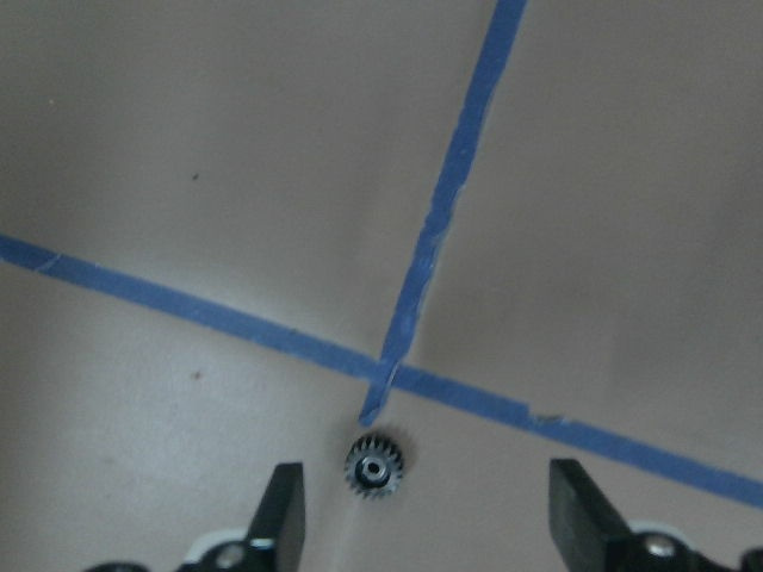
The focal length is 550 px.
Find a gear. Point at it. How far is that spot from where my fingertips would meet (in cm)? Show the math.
Where the fingertips would meet: pixel (424, 486), depth ≈ 16.0 cm
Gear: pixel (374, 458), depth ≈ 21.9 cm
Forward = object depth − fingertip depth = 21.9 − 16.0 = 5.9 cm
Right of the fingertips ≈ -1.5 cm
Down from the fingertips ≈ 1.0 cm
Straight-line distance = √(forward² + right² + down²) = √(5.9² + (-1.5)² + 1.0²) = 6.2 cm
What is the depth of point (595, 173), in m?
0.20
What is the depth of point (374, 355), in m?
0.22
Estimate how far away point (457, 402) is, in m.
0.22
